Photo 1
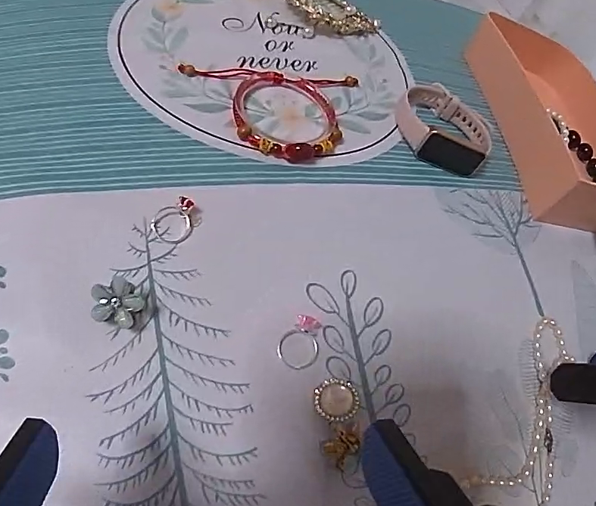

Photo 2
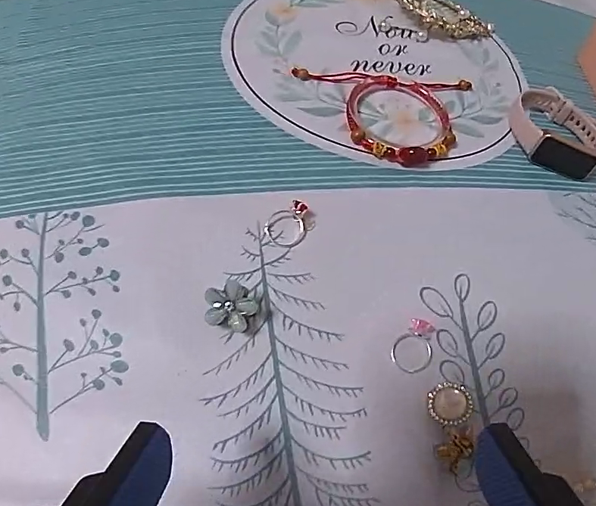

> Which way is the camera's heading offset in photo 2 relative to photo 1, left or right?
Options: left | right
left
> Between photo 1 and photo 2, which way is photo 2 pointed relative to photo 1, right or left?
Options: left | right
left
